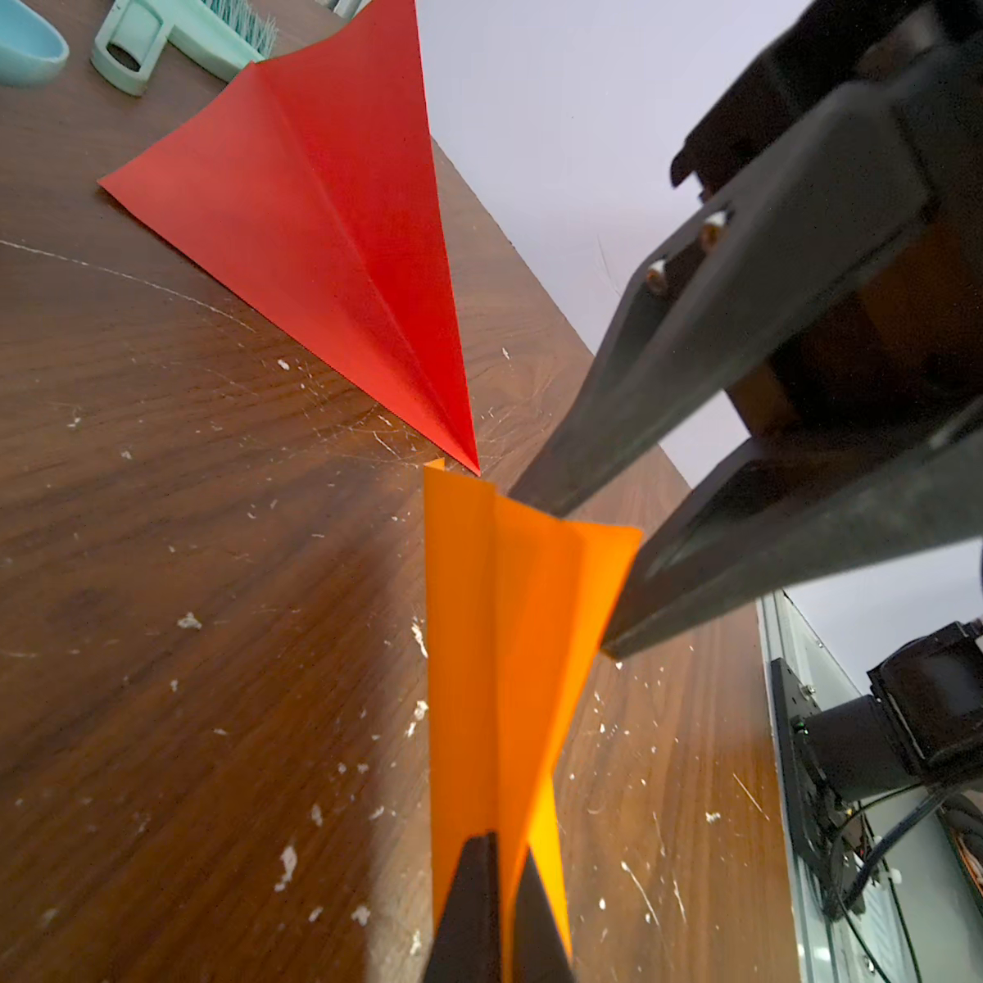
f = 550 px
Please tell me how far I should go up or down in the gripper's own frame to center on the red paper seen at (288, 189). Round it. 4 in up
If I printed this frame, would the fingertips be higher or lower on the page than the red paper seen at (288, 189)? lower
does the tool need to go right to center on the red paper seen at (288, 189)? no
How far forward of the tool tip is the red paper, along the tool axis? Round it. 11 in
